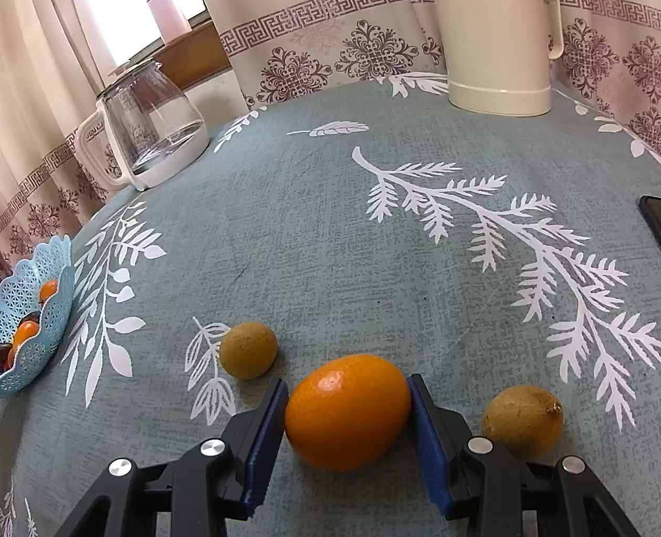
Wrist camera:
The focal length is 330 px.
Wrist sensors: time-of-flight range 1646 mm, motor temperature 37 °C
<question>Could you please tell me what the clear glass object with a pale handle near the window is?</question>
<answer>It looks like a glass jug or kettle.</answer>
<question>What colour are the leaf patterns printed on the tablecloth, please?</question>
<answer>White</answer>
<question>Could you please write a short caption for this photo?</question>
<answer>A robot gripper reaches for a piece of fruit on a table covered with a leaf-patterned cloth.</answer>
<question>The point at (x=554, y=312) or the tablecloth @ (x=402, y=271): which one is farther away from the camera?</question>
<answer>The tablecloth @ (x=402, y=271)</answer>
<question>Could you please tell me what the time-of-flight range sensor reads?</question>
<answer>1646 mm</answer>
